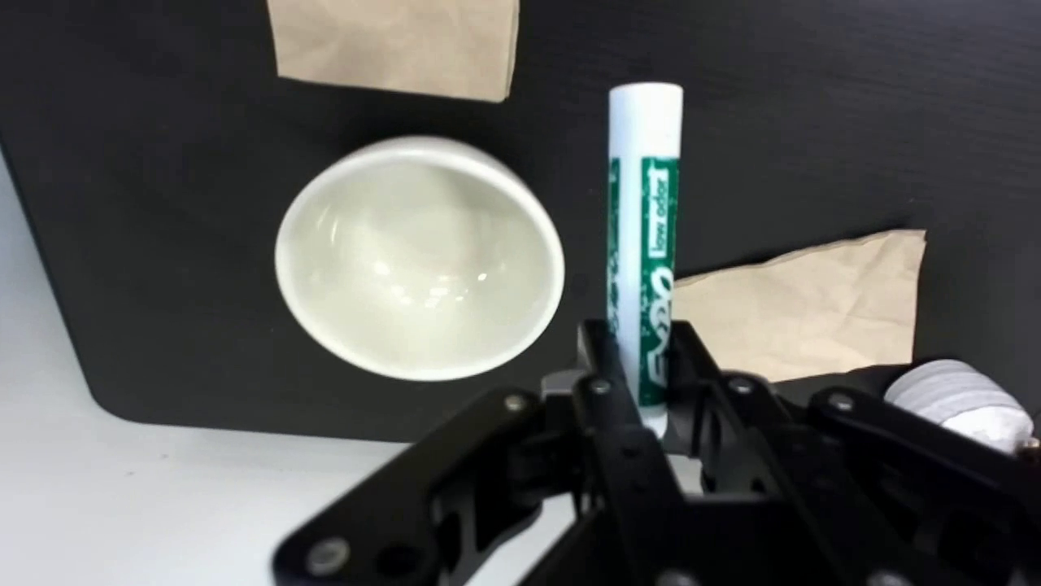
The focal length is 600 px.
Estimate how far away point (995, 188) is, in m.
0.33
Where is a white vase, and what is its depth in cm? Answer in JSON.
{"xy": [947, 397], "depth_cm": 37.9}
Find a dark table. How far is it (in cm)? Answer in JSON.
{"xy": [186, 244], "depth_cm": 32.4}
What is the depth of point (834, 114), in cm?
29.8
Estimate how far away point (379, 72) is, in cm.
27.2
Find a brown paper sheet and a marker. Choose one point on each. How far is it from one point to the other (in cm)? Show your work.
Brown paper sheet: at (801, 306), depth ≈ 36.6 cm
Marker: at (642, 203), depth ≈ 14.7 cm
Offset across the image ≈ 14.3 cm
Depth offset = 36.6 - 14.7 = 21.9 cm
Straight-line distance = √(offset across the image² + depth offset²) = √(14.3² + 21.9²) = 26.2 cm
